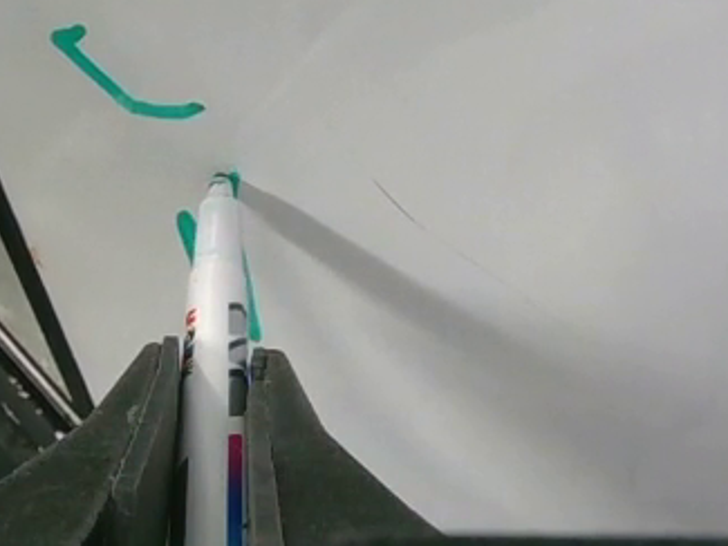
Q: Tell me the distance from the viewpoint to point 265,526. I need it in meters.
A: Estimated at 0.082 meters.
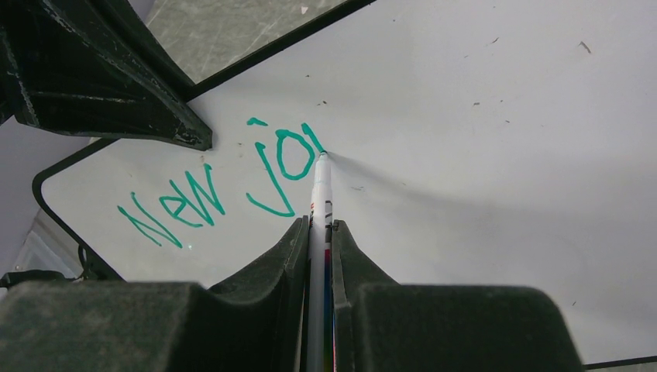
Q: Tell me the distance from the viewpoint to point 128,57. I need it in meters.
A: Estimated at 0.154 meters.
